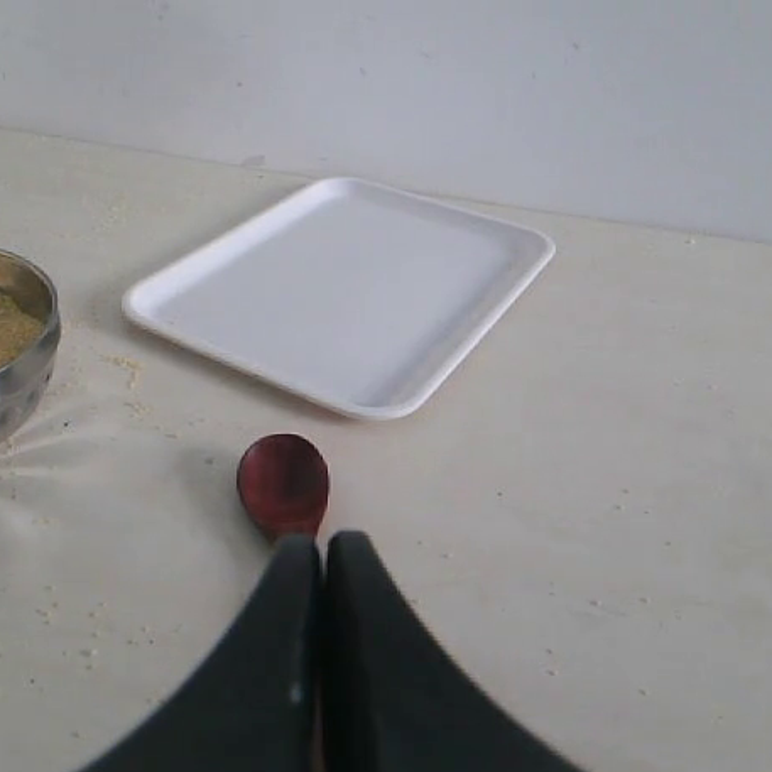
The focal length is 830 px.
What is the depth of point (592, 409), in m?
0.453
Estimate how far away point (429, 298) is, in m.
0.537
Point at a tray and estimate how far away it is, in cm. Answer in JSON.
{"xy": [353, 294], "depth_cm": 53.5}
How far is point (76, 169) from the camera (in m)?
0.678
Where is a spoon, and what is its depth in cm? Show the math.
Position in the image: (282, 477)
Endpoints: (237, 489), (328, 489)
Size in pixels = 328 - 237 = 91 px
Physical size ~ 4.1 cm
Distance from the camera = focal length * physical size / size in pixels = 830 * 4.1 / 91 = 37.4 cm
